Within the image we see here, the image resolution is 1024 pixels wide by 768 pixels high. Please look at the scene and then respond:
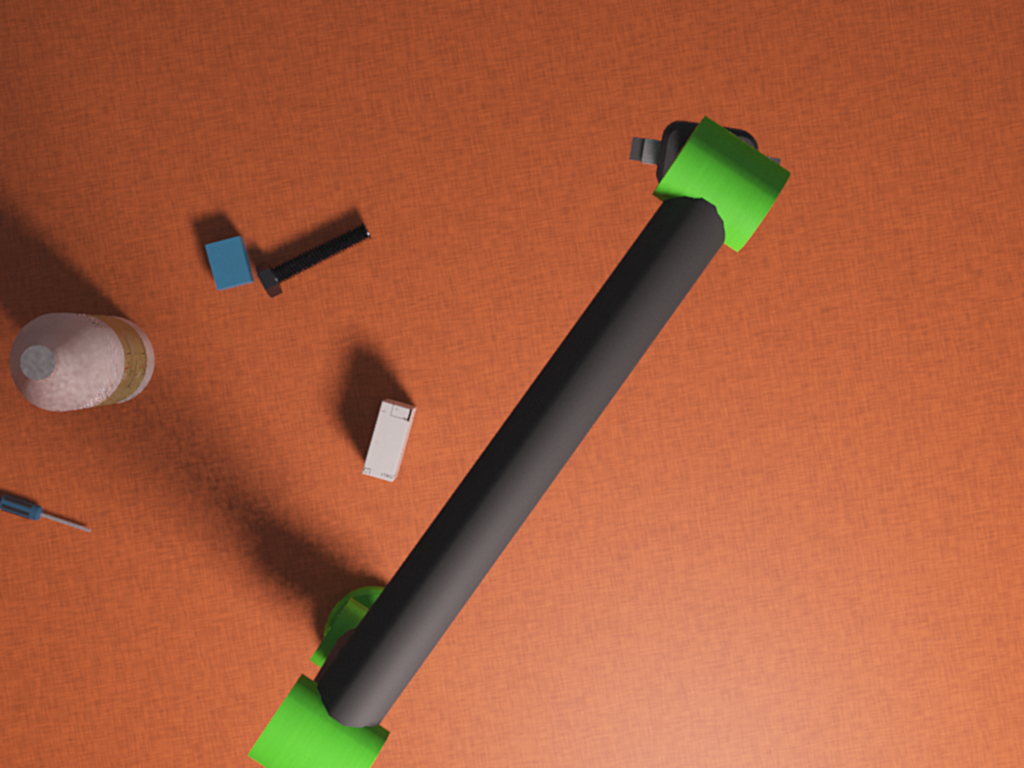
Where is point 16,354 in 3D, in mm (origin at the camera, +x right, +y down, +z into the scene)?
(-437, -26, 1775)

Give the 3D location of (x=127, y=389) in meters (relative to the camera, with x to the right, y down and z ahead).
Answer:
(-0.370, 0.005, 1.936)

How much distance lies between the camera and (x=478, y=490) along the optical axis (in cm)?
145.8

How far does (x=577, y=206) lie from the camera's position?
6.640 feet

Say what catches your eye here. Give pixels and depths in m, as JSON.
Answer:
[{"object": "bottle", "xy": [80, 361], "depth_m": 1.762}, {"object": "block", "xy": [230, 263], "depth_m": 1.994}]

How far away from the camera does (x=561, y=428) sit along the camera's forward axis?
1.463 m

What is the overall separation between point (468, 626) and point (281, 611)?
189 millimetres

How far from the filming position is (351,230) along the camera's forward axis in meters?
2.009

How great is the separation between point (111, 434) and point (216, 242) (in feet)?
0.733

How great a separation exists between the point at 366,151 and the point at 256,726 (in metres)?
0.590

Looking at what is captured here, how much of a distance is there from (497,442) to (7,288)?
0.758m

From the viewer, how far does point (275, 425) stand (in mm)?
2028

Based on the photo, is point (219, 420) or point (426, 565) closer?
point (426, 565)

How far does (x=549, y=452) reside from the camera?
4.799 ft

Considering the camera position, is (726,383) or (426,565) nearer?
(426,565)

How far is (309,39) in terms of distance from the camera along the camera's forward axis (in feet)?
6.630

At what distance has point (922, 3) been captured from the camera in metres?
2.019
